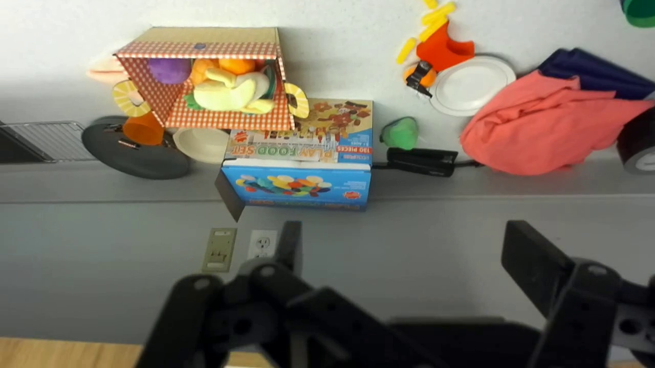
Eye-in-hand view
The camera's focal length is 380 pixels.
* **nearer item, pixel (71, 269) vs the grey wall near (409, 281):** The grey wall near (409, 281).
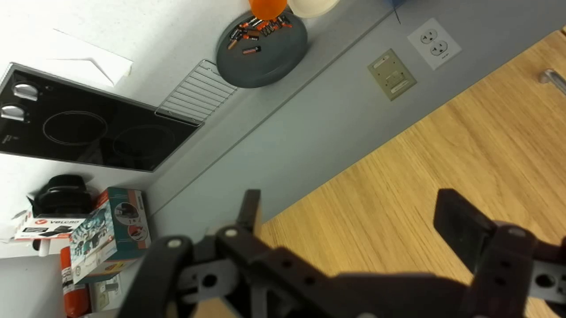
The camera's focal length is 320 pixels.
* **nearer item, pixel (384, 289) vs the cut-off metal handle near (551, 78):** Pixel (384, 289).
